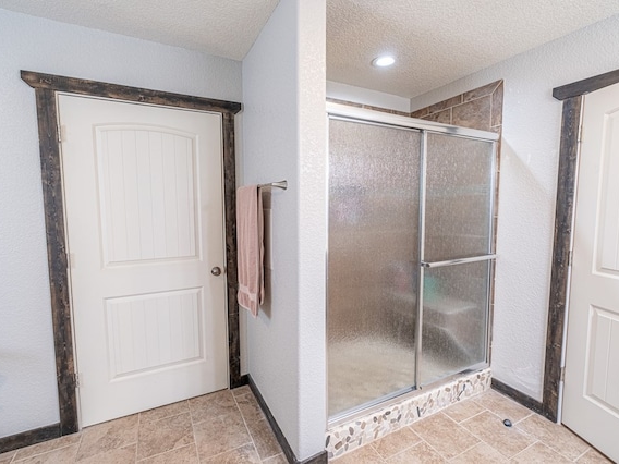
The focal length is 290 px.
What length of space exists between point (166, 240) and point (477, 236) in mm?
2106

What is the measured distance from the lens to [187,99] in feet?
5.90

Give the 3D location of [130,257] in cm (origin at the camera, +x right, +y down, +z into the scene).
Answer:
(-110, 16, 175)

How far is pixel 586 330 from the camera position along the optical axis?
1.69 meters

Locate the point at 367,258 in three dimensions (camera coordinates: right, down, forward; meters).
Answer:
(0.32, 0.15, 1.63)

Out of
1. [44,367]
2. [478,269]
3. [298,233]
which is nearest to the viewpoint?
[298,233]

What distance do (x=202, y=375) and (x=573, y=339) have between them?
7.57ft

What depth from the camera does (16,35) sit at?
1.43 meters

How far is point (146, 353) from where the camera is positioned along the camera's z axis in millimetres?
1827

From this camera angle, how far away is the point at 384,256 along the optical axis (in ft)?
5.55

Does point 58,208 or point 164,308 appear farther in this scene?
point 164,308

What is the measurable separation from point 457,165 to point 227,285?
1.73 m

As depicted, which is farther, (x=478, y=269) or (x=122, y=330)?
(x=478, y=269)

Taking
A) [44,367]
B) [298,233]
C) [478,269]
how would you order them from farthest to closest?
1. [478,269]
2. [44,367]
3. [298,233]

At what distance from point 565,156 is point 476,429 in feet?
5.45

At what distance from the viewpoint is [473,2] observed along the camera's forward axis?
1437 millimetres

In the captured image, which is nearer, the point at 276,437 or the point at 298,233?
the point at 298,233

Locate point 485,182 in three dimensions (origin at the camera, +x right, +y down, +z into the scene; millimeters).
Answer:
(1220, -345, 2086)

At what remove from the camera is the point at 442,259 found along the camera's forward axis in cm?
193

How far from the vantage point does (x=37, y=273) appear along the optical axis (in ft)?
5.04

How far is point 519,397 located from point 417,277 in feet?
3.63

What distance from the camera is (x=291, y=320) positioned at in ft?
4.67

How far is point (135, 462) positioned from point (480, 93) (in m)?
3.10
